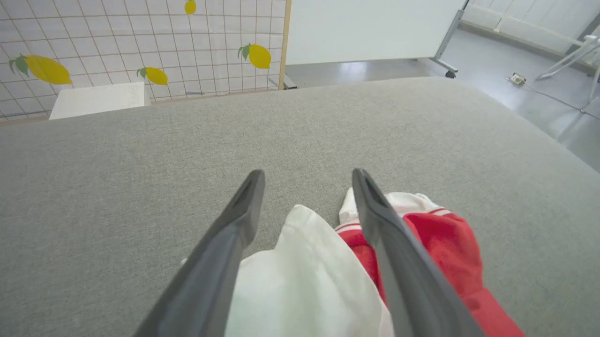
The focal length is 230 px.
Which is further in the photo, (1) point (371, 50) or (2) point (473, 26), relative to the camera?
(2) point (473, 26)

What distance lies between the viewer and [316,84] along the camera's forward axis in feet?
3.703

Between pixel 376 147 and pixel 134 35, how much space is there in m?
0.719

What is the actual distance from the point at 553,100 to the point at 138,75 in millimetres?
2478

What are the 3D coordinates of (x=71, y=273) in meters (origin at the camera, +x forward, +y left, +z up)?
(0.150, 0.157, -0.078)

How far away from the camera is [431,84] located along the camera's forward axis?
500 millimetres

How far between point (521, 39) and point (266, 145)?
127.59 inches

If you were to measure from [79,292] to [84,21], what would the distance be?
716mm

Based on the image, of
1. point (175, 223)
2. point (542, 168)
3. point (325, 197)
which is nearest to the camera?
point (175, 223)

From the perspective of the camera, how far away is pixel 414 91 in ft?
1.480

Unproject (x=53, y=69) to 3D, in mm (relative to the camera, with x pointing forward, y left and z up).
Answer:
(588, 665, 247)

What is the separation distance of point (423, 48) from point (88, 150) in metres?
1.677

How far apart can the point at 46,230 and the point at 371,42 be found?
53.99 inches

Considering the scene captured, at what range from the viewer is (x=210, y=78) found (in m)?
0.798

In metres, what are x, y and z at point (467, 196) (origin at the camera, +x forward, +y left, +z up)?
(0.261, -0.195, -0.041)

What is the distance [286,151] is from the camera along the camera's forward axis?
0.867 ft

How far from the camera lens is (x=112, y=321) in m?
0.137

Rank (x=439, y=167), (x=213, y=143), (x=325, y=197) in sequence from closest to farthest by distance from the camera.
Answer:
(x=325, y=197) < (x=213, y=143) < (x=439, y=167)

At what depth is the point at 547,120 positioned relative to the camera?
1.348 metres

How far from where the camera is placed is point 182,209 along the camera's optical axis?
0.196 meters

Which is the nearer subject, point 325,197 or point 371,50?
point 325,197

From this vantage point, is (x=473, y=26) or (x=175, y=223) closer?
(x=175, y=223)

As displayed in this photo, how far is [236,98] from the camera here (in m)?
0.343
